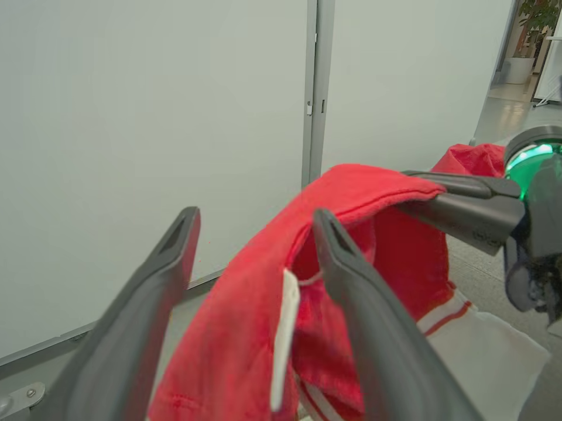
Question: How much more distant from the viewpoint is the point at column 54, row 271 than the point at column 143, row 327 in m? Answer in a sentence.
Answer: In this image, the point at column 54, row 271 is behind the point at column 143, row 327 by roughly 0.503 meters.

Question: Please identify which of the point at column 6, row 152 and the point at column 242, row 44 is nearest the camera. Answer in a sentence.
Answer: Of the point at column 6, row 152 and the point at column 242, row 44, the camera is closer to the point at column 6, row 152.

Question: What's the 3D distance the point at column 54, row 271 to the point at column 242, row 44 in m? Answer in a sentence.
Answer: The distance from the point at column 54, row 271 to the point at column 242, row 44 is 0.656 meters.

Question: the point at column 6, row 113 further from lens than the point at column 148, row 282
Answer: yep

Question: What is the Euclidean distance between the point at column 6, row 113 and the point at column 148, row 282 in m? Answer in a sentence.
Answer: Measured in 3D, the distance from the point at column 6, row 113 to the point at column 148, row 282 is 0.592 meters.

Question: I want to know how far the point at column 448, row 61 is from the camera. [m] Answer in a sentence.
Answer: The camera sees the point at column 448, row 61 at a depth of 1.060 meters.

